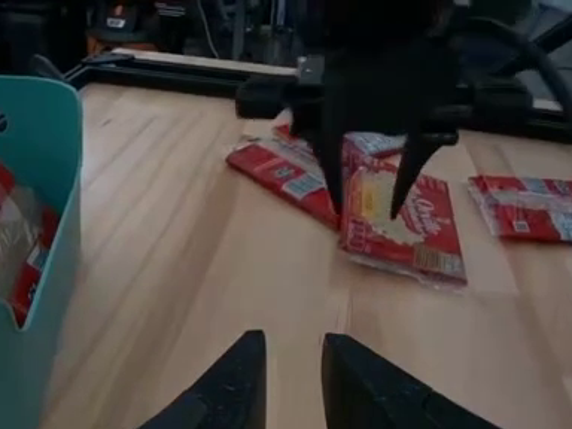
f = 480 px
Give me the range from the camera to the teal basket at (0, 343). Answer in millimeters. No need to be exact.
approximately 188 mm

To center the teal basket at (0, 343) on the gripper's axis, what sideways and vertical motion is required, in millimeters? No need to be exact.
left by 111 mm, then down by 35 mm

